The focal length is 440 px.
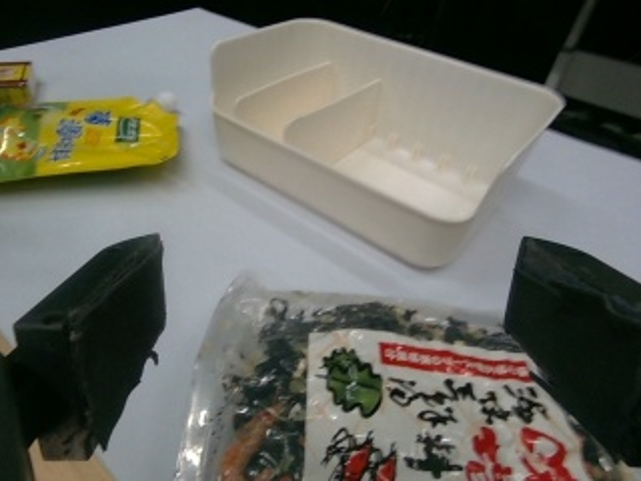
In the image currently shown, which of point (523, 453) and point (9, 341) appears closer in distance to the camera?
point (523, 453)

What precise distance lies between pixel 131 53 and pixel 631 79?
162.7 cm

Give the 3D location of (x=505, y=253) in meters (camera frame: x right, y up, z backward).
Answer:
(0.133, -0.009, -0.322)

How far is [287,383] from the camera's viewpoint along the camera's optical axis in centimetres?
19.4

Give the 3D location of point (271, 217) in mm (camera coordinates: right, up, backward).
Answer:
(-37, 17, -325)

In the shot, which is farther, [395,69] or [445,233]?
[395,69]

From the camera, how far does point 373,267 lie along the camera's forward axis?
29.7 centimetres

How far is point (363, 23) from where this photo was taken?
155.4 centimetres

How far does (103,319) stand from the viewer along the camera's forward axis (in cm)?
6.8

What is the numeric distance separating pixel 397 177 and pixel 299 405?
0.24 m

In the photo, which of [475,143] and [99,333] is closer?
[99,333]

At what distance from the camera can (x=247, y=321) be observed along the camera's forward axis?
222 millimetres

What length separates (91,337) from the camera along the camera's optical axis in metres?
0.07

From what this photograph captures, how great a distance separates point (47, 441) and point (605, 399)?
89 millimetres

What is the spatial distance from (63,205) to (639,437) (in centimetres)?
34.4

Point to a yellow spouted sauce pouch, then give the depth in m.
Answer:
(29,141), 0.327 m

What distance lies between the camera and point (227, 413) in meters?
0.18

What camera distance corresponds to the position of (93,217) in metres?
0.30
